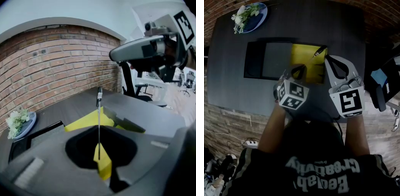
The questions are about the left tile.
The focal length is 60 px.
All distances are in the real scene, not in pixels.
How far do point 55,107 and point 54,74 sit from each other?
278 millimetres

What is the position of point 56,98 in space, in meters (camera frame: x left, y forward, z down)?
(0.376, 0.461, 0.009)

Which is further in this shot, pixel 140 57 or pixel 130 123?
pixel 130 123

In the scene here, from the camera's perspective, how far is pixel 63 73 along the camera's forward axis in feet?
1.43

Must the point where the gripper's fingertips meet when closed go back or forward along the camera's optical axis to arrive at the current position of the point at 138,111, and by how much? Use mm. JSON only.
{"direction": "forward", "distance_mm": 152}

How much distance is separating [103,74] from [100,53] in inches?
10.35

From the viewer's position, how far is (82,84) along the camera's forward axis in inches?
22.89

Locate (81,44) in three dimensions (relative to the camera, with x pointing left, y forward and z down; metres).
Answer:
(0.161, 0.432, -0.519)

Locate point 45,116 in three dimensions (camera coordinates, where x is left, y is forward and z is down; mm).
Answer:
(361, 305, 126)

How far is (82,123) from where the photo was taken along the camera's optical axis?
22.2cm

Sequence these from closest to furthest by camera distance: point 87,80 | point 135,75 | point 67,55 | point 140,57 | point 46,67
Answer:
point 140,57, point 46,67, point 67,55, point 87,80, point 135,75

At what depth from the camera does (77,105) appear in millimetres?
389

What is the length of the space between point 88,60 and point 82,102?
446 millimetres

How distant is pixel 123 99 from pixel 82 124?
0.31m

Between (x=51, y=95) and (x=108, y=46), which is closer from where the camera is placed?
(x=51, y=95)

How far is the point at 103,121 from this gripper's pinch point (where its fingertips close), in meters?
0.15

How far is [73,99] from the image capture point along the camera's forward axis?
474 mm

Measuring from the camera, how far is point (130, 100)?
35.7 cm

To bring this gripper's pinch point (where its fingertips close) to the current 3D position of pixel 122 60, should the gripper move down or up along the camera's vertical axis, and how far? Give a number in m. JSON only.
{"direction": "up", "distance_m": 0.123}

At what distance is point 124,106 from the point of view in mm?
313

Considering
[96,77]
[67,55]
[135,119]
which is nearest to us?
[135,119]

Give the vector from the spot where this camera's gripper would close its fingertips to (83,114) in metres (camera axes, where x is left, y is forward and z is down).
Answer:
(0.083, 0.195, 0.037)

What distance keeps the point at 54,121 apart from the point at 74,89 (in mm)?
352

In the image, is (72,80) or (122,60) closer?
(122,60)

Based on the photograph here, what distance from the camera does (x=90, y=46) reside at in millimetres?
492

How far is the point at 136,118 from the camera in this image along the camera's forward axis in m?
0.23

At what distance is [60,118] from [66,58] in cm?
48.0
